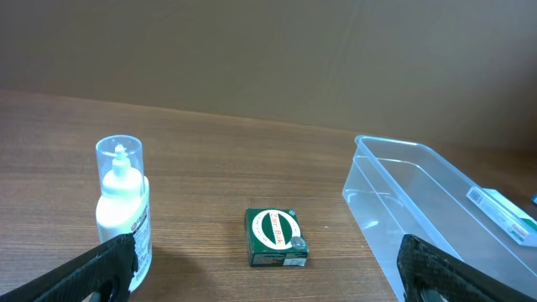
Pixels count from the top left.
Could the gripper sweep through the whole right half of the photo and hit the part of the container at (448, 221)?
Yes
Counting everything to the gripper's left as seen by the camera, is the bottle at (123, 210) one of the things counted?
Yes
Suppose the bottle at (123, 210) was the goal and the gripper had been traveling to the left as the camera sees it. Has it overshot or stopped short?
Stopped short
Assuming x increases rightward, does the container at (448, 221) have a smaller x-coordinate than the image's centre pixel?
No
